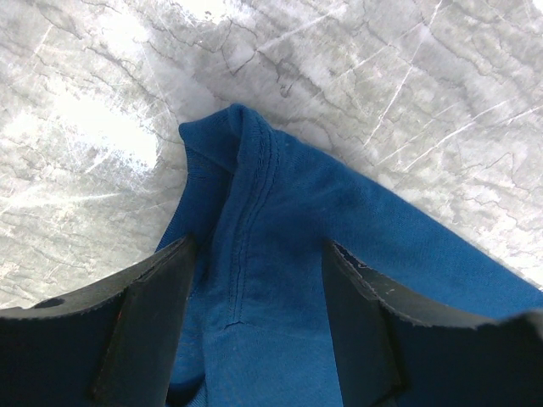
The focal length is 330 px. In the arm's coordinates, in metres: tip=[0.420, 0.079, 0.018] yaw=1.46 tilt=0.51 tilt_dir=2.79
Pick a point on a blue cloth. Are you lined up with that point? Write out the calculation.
Blue cloth: pixel (265, 198)
Going straight down, the gripper lands at: (256, 243)
Offset right in the image ≈ 0.004 m
Offset up in the image ≈ 0.023 m
Image right, in the arm's axes = (cos(yaw), sin(yaw)) = (cos(1.46), sin(1.46)) = (0.111, 0.994)
Image up, in the arm's axes = (-sin(yaw), cos(yaw)) = (-0.994, 0.111)
Move = offset right * image right + offset up * image up = 0.004 * (0.111, 0.994) + 0.023 * (-0.994, 0.111) = (-0.022, 0.007) m
Goal = tip + move = (0.420, 0.079) + (-0.022, 0.007) = (0.398, 0.086) m
Length of the move = sqrt((-0.022)^2 + 0.007^2) = 0.023 m
Lined up (within 0.02 m)? 0.023 >= 0.02, so no
